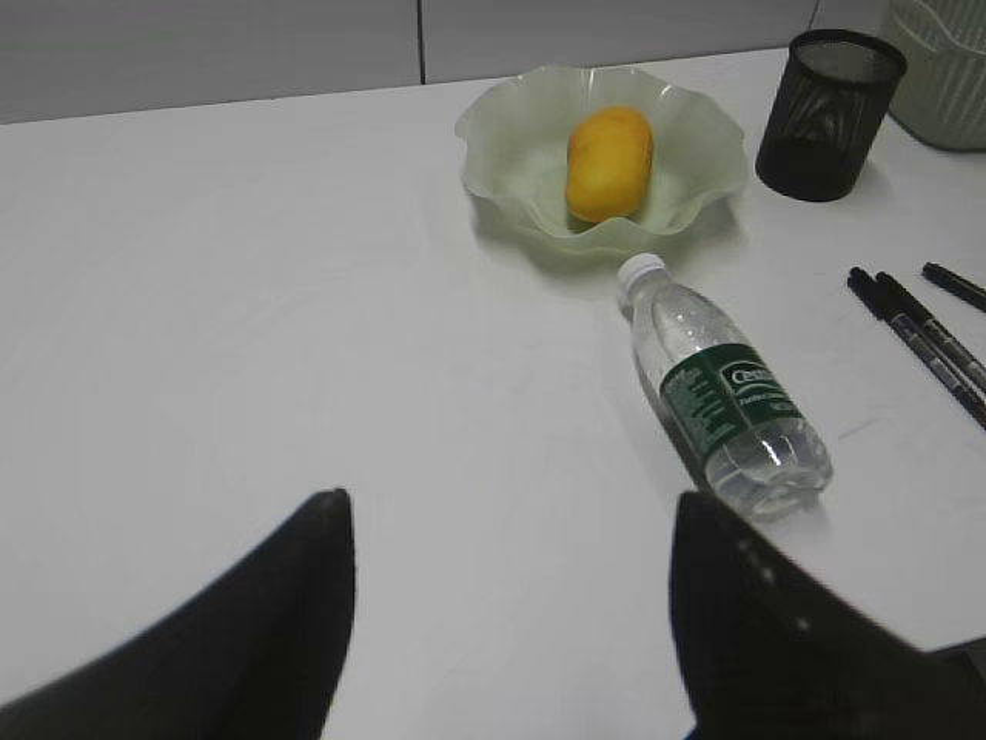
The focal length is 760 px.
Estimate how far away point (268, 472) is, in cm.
41.2
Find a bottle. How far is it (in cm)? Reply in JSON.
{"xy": [724, 393], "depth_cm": 38.8}
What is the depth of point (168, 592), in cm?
36.5
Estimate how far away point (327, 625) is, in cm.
10.4
